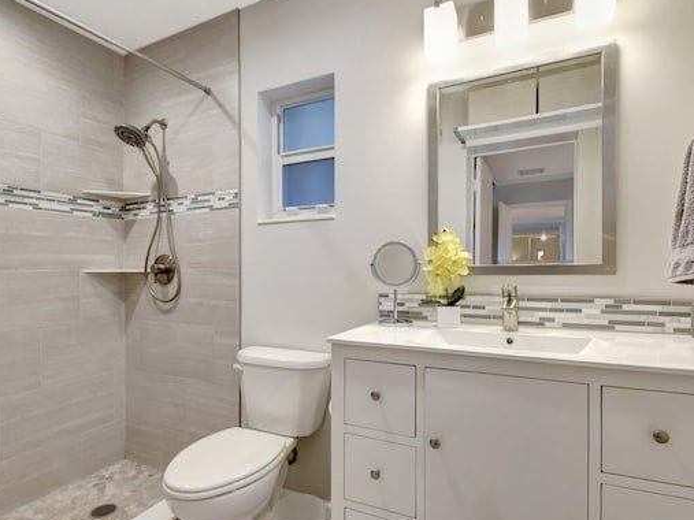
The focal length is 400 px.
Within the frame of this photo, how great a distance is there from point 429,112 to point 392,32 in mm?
412

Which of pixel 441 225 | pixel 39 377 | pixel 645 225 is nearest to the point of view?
pixel 645 225

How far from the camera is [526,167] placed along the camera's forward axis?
1487 millimetres

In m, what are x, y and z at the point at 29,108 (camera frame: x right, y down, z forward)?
(-1.62, -0.77, 2.02)

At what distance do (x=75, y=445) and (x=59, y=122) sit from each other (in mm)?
1770

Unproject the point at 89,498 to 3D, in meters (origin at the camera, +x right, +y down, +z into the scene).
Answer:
(-1.32, 1.23, 2.02)

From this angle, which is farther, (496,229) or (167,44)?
(167,44)

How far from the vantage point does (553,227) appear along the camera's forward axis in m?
1.44

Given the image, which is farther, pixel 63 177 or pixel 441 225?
pixel 63 177

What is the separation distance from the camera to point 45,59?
2.09 meters

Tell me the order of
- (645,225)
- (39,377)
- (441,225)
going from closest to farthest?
(645,225), (441,225), (39,377)

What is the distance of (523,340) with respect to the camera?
52.6 inches

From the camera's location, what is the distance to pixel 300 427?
1.69m

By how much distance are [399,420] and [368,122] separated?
1.23m

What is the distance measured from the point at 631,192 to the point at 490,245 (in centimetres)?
47

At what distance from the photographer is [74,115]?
2.22m

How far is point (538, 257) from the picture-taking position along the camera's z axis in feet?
4.77

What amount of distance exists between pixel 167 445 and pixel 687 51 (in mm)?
2881

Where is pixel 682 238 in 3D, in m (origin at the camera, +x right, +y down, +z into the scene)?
(0.87, -0.06, 1.04)

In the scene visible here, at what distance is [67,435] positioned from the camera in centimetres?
213

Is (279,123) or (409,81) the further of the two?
(279,123)

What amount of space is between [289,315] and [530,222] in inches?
44.5

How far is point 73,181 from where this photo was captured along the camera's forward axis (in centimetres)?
221
